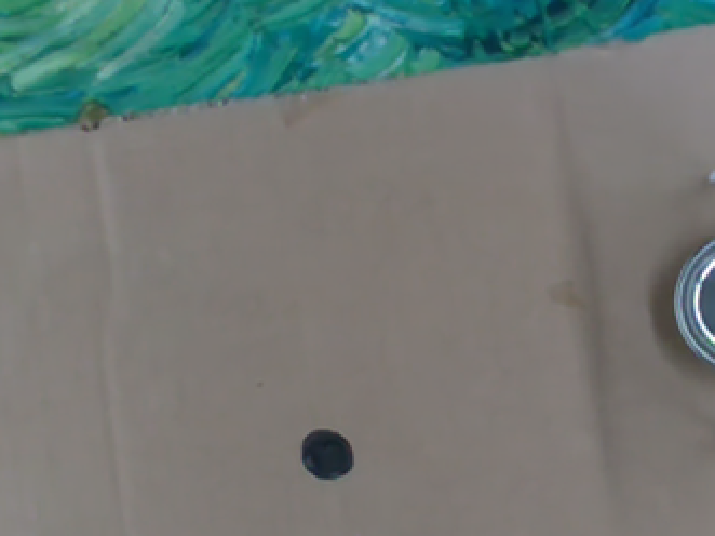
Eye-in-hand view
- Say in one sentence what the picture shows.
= The picture shows a small round black object on a creased grayish-brown surface, with a green and blue painterly pattern along the top and part of a metallic-rimmed round object at the right.
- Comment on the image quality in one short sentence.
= The image is somewhat soft and low in detail, with even, muted lighting.
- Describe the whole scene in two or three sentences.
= A plain grayish-brown surface with soft creases fills most of the view, with a small round black object near the bottom. A strip of swirling green and blue brushstroke patterns runs along the top. Part of a round, metallic-rimmed object shows at the right edge.
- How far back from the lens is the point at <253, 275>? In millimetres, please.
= 404
